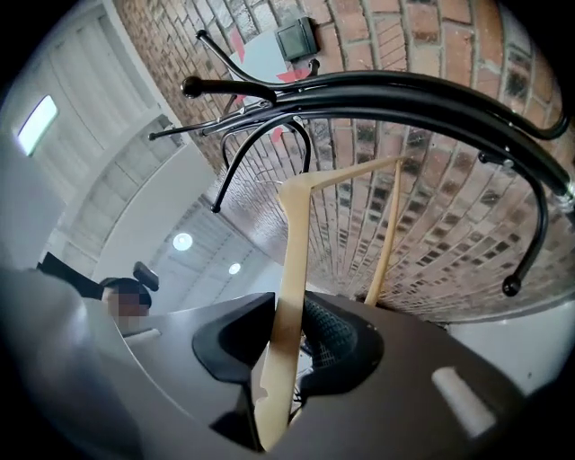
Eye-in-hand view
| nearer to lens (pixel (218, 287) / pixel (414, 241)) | pixel (414, 241) |
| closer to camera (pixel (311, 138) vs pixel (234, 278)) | pixel (311, 138) |
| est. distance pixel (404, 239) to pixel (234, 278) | 6170 millimeters |
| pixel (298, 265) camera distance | 110 millimeters |
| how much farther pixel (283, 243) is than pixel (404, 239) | 1351 millimeters |
